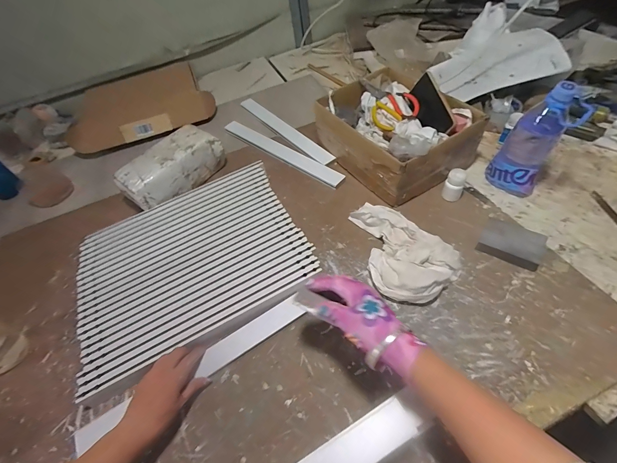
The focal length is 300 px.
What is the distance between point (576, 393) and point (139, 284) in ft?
2.42

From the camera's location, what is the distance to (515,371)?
1.465ft

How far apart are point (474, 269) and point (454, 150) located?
25.6 cm

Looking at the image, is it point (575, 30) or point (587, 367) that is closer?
point (587, 367)

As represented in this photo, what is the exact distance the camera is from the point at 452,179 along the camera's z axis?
2.081 feet

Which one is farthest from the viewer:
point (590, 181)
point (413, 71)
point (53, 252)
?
point (413, 71)

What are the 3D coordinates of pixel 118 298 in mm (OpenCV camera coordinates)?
(-370, 131, 593)

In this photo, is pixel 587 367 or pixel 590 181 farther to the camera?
pixel 590 181

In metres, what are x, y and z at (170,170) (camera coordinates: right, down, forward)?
(-0.330, -0.146, 0.728)

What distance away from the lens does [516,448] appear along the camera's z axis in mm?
264

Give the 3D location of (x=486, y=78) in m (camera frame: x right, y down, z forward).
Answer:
(0.473, -0.405, 0.806)

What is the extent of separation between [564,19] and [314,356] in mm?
1119

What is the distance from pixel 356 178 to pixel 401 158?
173 millimetres

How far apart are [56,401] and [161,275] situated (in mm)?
266

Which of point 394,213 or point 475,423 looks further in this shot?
point 394,213

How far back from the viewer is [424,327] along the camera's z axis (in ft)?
1.66

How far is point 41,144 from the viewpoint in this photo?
1.19 m

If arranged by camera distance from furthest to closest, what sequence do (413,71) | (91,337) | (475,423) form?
(413,71) > (91,337) > (475,423)

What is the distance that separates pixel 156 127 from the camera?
99.4 cm

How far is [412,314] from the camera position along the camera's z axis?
52.1 centimetres

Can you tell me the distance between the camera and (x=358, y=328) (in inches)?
13.45

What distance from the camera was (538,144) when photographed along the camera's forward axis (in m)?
0.56

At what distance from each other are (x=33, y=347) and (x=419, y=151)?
0.84 m
